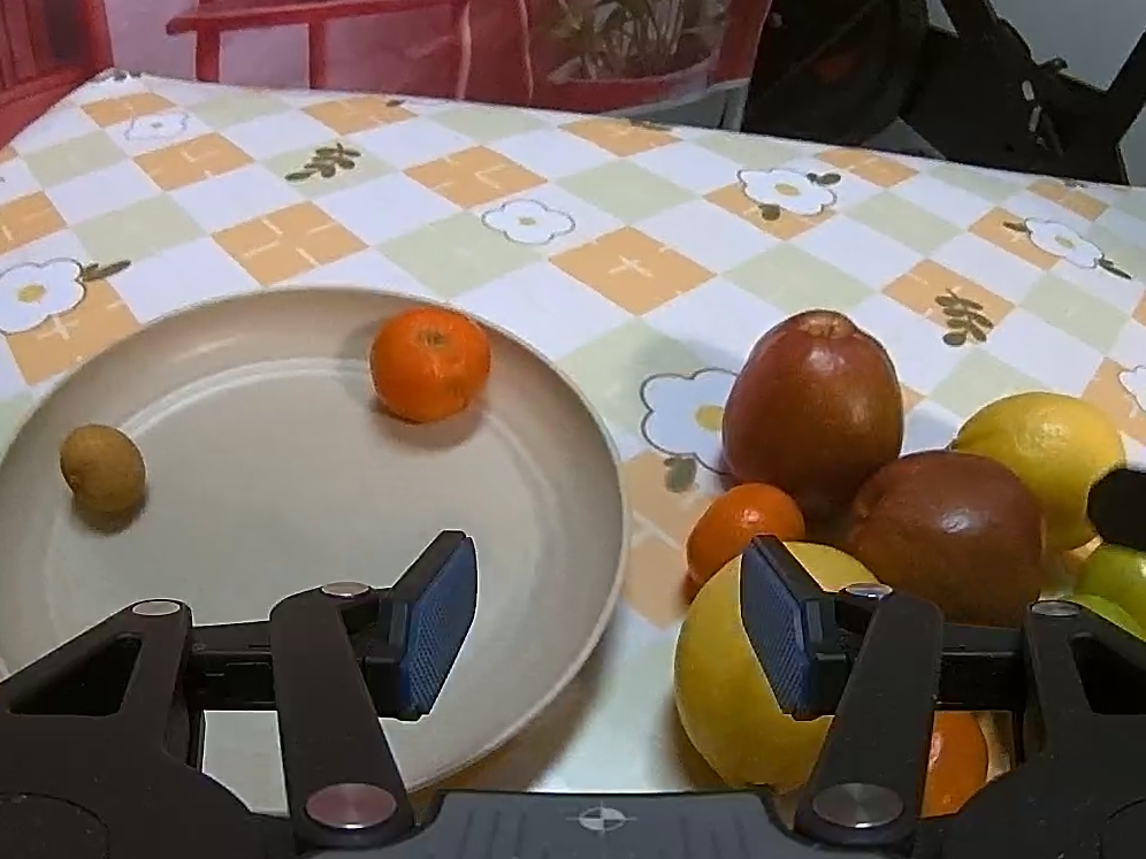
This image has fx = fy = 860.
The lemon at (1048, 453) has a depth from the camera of 25.3 centimeters.
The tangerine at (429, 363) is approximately 4.0 centimeters in width.
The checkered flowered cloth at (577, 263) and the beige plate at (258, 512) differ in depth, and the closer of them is the beige plate.
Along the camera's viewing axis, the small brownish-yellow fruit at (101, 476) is 22.5 centimeters out.
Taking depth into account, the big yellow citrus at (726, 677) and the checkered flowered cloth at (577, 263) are 23.6 centimeters apart.
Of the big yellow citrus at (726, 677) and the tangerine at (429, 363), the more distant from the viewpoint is the tangerine.
